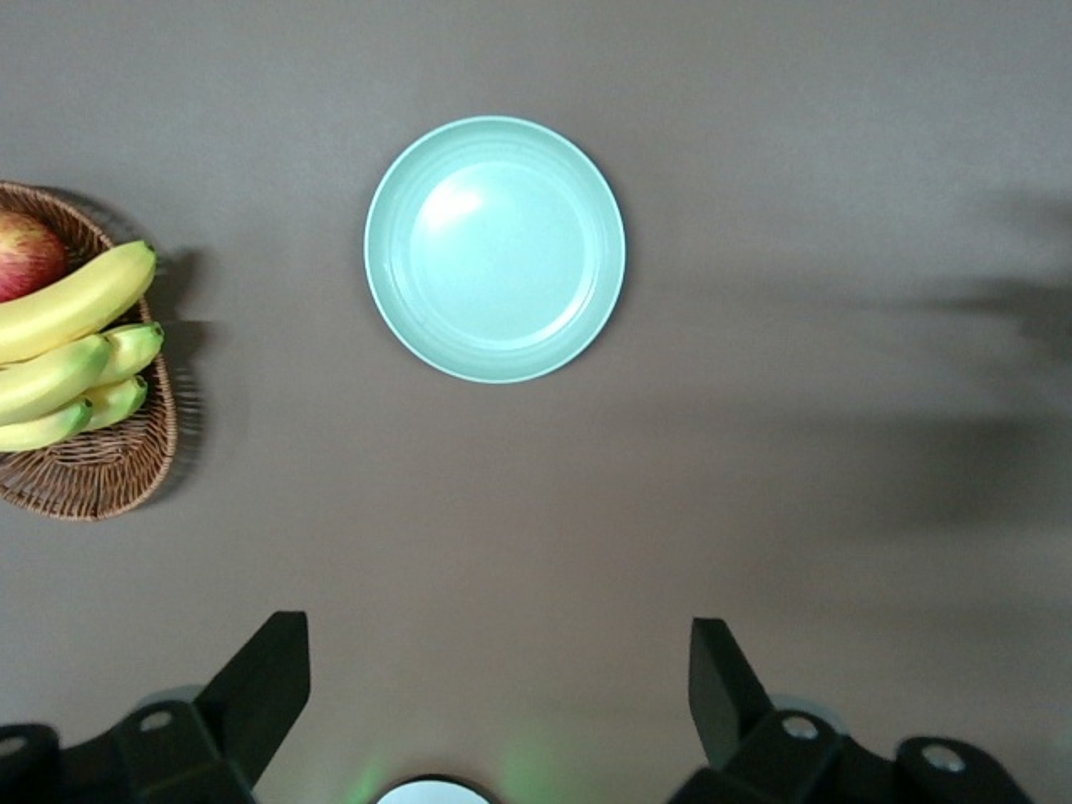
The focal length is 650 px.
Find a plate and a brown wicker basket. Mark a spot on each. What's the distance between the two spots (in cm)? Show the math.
Plate: pixel (496, 233), depth ≈ 50.7 cm
Brown wicker basket: pixel (87, 478), depth ≈ 57.0 cm
Offset in the image plane ≈ 41.7 cm
Depth offset = 57.0 - 50.7 = 6.3 cm
Distance = √(offset in the image plane² + depth offset²) = √(41.7² + 6.3²) = 42.2 cm
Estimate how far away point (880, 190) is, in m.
0.49
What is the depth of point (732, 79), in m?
0.48
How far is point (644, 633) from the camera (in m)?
0.61
